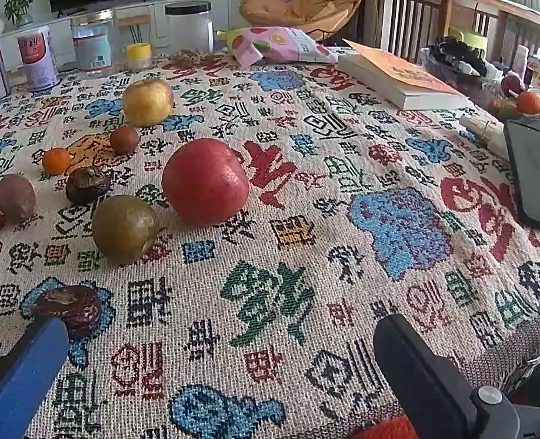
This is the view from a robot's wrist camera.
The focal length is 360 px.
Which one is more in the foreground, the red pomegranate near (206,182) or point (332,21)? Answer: red pomegranate near (206,182)
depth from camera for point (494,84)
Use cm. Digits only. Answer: 73.7
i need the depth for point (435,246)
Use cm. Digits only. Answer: 28.2
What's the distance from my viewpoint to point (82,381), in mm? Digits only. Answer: 178
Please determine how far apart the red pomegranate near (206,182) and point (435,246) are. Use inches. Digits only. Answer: 7.6
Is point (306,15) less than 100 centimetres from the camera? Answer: no
